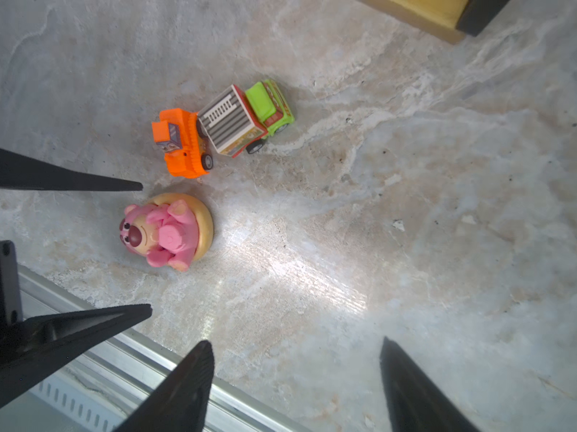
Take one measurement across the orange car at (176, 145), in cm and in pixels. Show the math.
Actual size ≈ 2.6 cm
Opposite edges: (162, 150), (200, 137)
Size in pixels = √((200 − 162)² + (150 − 137)²) = 40 px
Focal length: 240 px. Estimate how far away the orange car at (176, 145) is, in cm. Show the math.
Distance = focal length × actual size ÷ size in pixels = 240 × 2.6 ÷ 40 = 15.6 cm
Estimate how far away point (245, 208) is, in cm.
18.9
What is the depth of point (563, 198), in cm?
14.5
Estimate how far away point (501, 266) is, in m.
0.158
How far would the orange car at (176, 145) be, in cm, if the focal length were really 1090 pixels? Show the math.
Distance = focal length × actual size ÷ size in pixels = 1090 × 2.6 ÷ 40 = 70.8 cm
